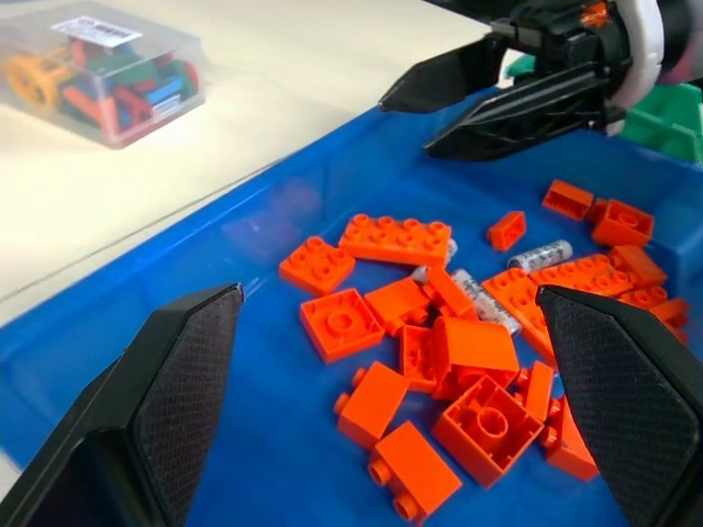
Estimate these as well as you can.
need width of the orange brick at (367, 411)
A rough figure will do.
2 cm
